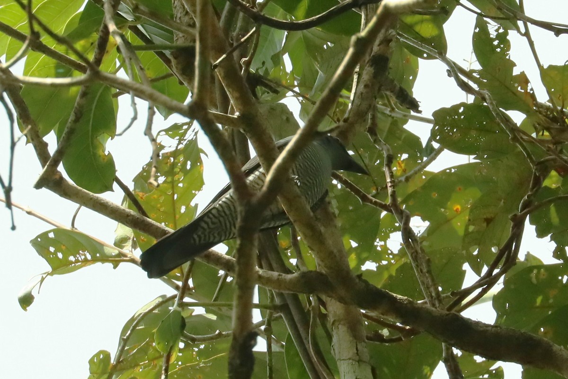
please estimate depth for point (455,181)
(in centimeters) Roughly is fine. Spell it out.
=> eighty-five centimetres
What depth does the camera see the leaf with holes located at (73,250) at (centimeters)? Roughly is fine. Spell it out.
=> eighty-six centimetres
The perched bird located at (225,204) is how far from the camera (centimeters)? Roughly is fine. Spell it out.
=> eighty-four centimetres
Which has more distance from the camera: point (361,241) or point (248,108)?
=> point (361,241)
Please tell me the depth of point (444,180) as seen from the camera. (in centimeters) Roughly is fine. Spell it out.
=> eighty-five centimetres
